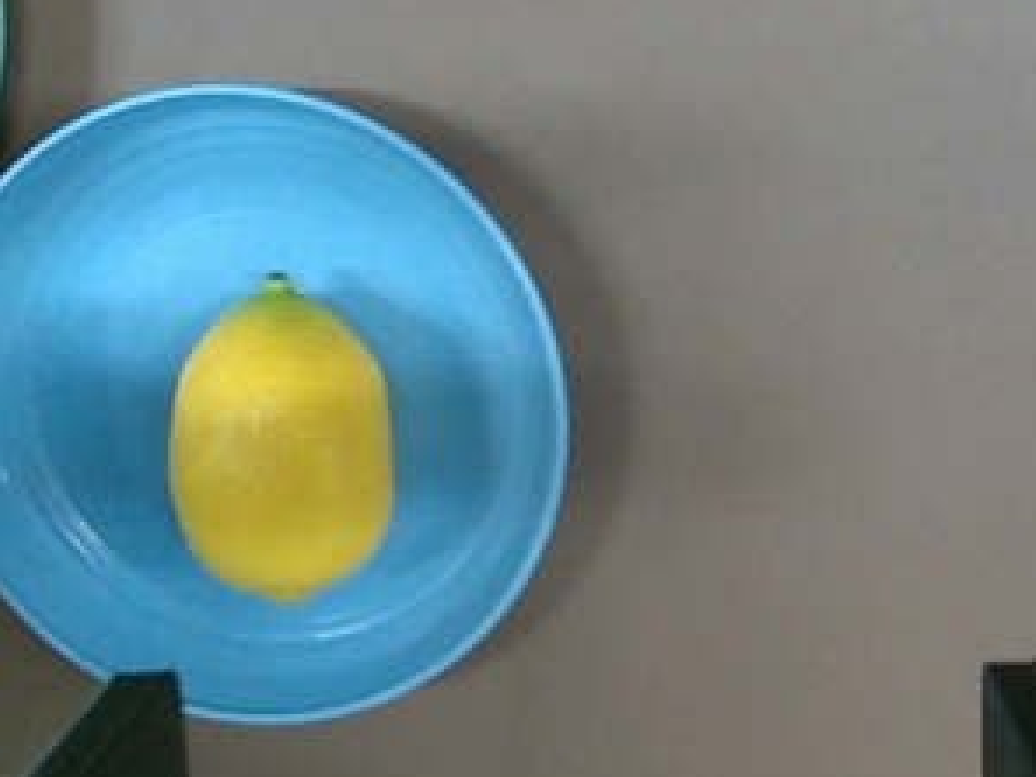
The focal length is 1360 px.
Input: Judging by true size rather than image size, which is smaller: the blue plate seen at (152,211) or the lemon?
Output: The lemon
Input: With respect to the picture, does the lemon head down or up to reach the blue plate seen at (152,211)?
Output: Up
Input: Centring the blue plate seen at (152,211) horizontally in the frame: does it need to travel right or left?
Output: Right
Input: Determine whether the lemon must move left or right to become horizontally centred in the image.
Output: Right
